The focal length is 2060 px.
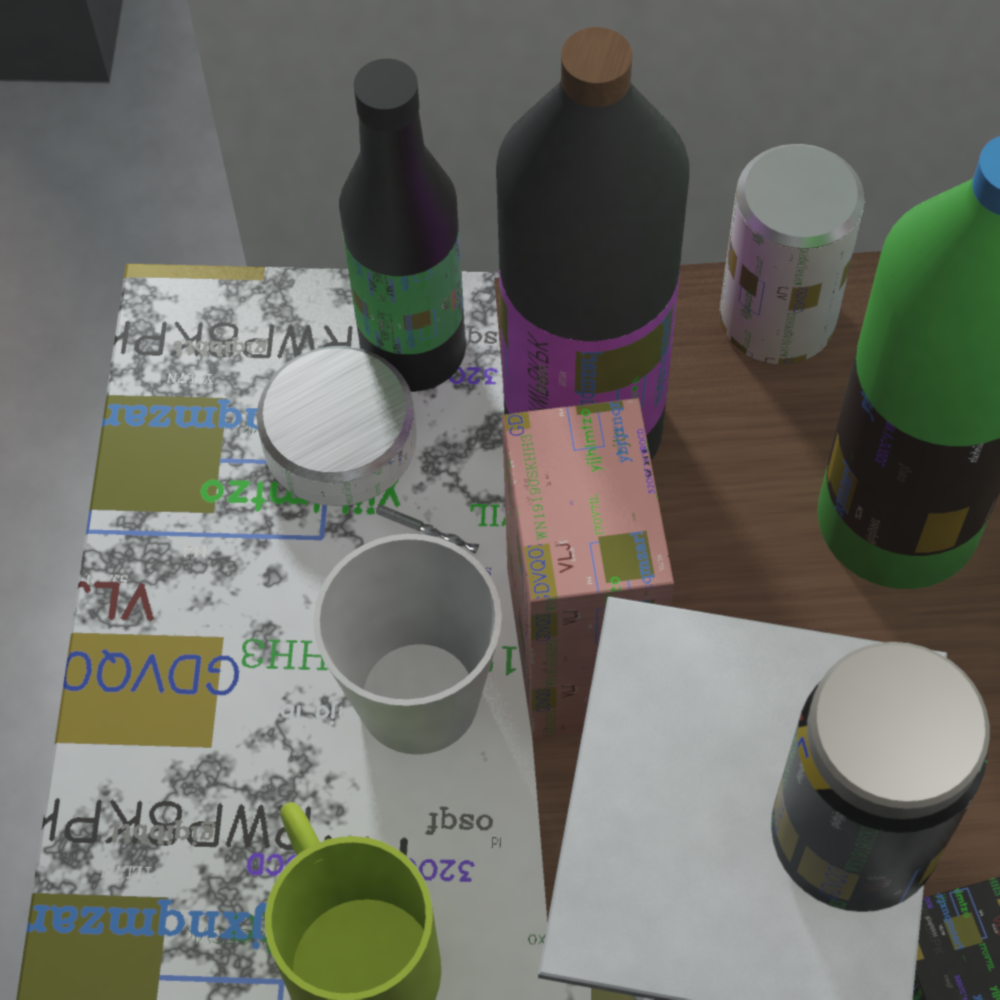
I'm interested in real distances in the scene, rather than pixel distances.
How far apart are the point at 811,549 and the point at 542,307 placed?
9.05 inches

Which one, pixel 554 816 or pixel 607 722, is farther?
pixel 554 816

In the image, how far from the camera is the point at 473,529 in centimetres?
111.4

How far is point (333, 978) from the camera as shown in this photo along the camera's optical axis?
998mm

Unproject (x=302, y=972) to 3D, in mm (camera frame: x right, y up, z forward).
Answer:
(-96, -229, 999)

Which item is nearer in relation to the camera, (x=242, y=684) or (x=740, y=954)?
(x=740, y=954)

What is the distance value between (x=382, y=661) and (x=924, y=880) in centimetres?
35.7

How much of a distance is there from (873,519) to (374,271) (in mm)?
282

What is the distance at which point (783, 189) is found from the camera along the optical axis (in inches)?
41.94

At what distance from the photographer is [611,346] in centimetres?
99.1

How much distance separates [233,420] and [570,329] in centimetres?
25.2

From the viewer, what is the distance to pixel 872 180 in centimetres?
156.5

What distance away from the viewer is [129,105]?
233.6 centimetres

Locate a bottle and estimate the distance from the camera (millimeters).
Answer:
[590,239], 915 millimeters

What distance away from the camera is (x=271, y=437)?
3.618ft

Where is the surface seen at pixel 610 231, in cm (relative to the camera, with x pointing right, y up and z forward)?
(4.9, 11.9, 91.3)

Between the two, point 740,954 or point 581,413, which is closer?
point 740,954

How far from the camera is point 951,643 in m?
1.078
